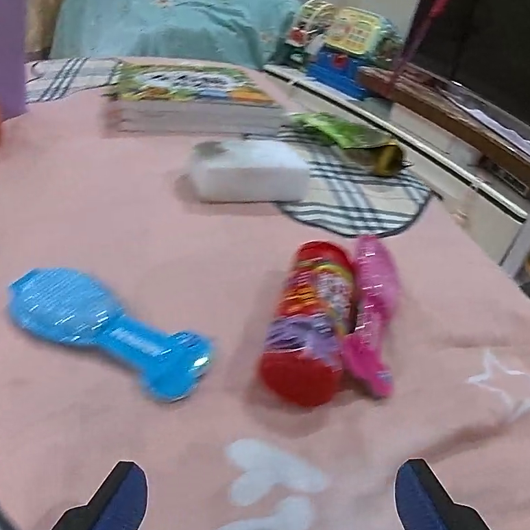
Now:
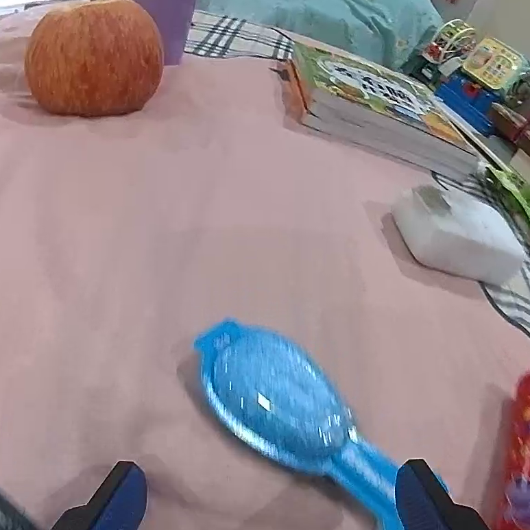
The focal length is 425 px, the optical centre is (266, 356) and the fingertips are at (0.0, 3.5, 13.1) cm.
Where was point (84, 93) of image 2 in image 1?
out of view
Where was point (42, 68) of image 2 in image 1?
out of view
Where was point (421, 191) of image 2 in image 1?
[200, 146]
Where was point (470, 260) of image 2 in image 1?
[252, 185]
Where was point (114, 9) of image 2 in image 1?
out of view
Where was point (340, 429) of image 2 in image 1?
[104, 314]
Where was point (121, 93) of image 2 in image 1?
out of view
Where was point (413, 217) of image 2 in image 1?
[193, 168]
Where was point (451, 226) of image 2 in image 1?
[222, 163]
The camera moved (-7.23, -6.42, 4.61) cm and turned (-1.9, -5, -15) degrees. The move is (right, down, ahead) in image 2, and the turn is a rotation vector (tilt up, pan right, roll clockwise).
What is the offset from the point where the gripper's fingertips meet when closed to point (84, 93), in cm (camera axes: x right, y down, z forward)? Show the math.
Same point in image 1: out of view, so can't triangulate
Estimated depth: about 19.9 cm
Right of the camera: about -10.8 cm
Down from the camera: about -15.5 cm
From the fingertips = (right, down, depth) - fingertips = (-10.8, -15.5, 19.9) - (0.0, 3.5, 13.1) = (-10.8, -19.0, 6.8) cm
Between the fingers? no
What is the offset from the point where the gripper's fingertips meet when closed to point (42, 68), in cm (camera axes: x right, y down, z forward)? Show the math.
Same point in image 1: out of view, so can't triangulate
Estimated depth: about 18.5 cm
Right of the camera: about -13.5 cm
Down from the camera: about -17.3 cm
From the fingertips = (right, down, depth) - fingertips = (-13.5, -17.3, 18.5) - (0.0, 3.5, 13.1) = (-13.5, -20.8, 5.4) cm
Between the fingers? no
